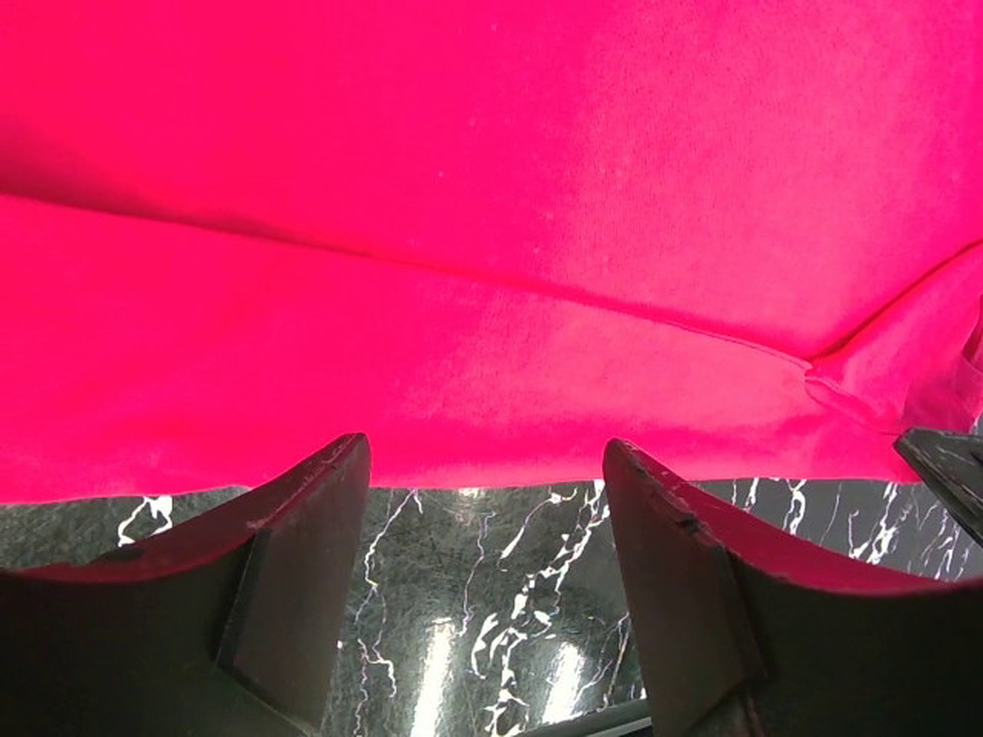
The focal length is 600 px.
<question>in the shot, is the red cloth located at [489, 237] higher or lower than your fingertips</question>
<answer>Higher.</answer>
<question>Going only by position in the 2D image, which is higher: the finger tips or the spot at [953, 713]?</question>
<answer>The finger tips.</answer>
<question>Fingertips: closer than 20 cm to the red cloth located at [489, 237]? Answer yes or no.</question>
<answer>Yes.</answer>
